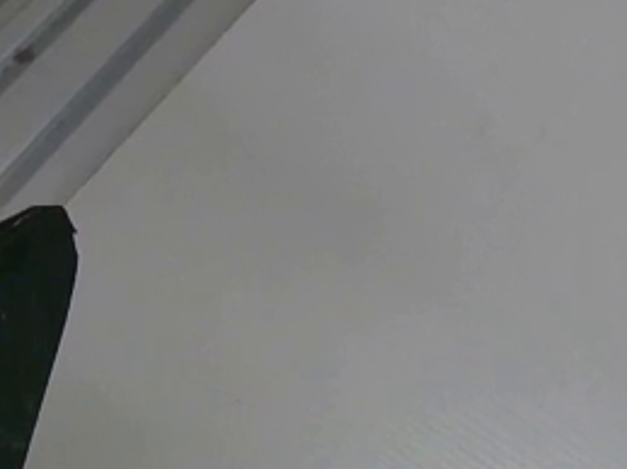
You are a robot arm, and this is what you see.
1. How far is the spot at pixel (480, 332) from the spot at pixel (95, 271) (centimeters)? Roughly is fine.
Approx. 13 cm.
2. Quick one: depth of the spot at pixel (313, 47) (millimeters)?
Approx. 365 mm.
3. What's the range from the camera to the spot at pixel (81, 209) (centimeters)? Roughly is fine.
Approx. 33 cm.
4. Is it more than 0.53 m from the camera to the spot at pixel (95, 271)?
Nope.
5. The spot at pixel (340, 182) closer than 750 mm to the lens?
Yep.
